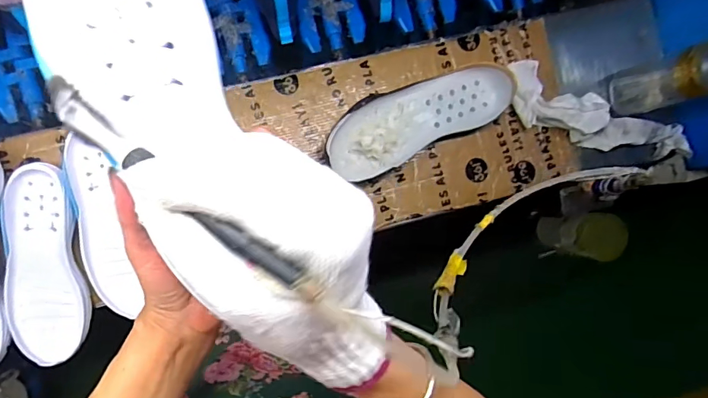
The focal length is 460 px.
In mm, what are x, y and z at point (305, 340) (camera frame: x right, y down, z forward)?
(-23, 65, 207)

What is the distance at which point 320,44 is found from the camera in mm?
680

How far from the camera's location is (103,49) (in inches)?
9.13

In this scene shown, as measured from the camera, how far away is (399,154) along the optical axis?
2.092ft

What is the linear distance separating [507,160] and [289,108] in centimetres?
32.1

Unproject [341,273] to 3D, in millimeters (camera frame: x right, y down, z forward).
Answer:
(-6, 31, 193)

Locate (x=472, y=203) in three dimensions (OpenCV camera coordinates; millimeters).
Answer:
(164, 8, 676)

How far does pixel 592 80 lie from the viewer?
28.96 inches

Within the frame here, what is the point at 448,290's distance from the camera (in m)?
0.429

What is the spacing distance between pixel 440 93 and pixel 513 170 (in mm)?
157

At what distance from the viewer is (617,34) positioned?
0.756 m

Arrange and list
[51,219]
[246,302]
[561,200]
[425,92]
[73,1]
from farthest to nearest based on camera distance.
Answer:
[561,200] > [425,92] > [51,219] > [73,1] > [246,302]

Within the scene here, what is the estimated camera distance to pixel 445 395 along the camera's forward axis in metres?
0.283

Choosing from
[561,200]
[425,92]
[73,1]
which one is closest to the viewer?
[73,1]

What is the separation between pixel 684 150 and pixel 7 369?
1052 millimetres

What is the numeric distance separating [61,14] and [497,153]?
587 millimetres

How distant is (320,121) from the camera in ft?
2.087

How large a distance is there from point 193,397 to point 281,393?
0.076 metres

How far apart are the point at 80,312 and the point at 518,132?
0.639m

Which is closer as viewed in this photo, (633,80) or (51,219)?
(51,219)

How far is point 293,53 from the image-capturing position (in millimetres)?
675

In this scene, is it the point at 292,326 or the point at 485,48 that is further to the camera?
the point at 485,48

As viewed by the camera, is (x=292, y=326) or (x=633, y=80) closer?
(x=292, y=326)
